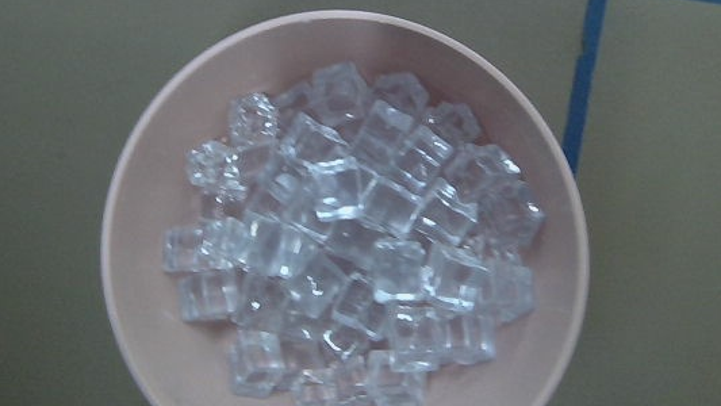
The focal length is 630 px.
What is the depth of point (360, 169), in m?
0.298
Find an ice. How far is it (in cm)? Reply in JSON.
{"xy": [256, 352], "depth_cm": 30.5}
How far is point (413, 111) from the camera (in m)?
0.305
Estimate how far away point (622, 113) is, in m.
0.340
